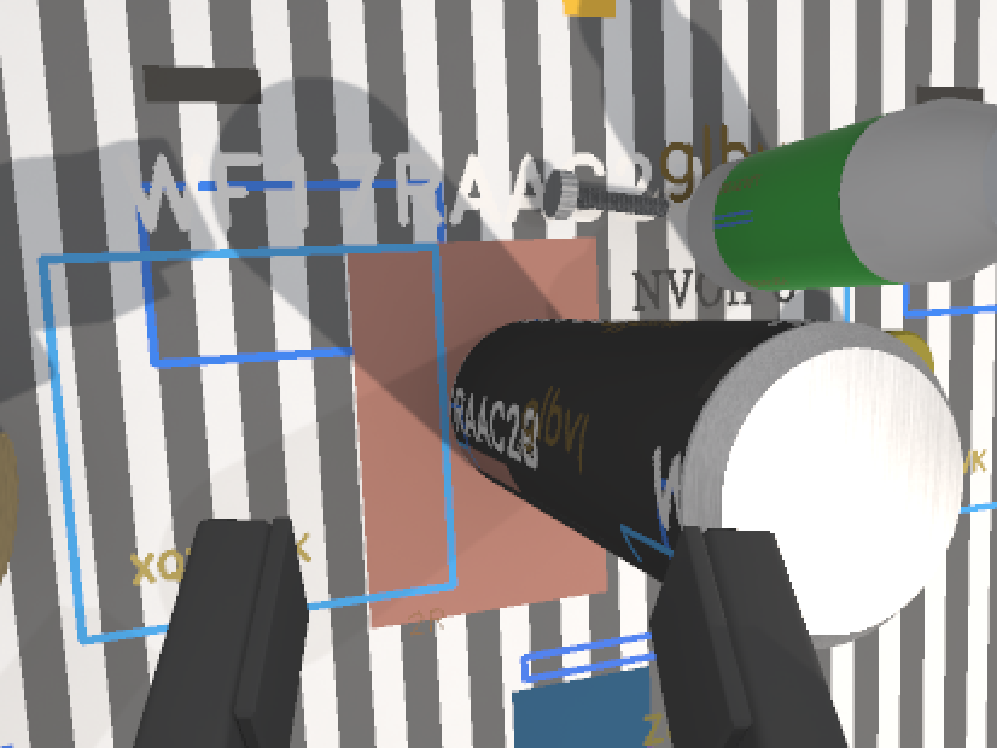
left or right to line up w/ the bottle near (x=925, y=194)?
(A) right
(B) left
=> A
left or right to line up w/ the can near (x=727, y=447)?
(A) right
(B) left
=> A
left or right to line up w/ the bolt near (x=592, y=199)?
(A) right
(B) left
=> A
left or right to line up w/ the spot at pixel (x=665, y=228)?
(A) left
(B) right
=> B
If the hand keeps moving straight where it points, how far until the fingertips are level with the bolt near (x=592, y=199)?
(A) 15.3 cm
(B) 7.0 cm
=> A
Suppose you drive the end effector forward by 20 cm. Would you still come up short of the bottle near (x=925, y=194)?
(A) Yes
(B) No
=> B
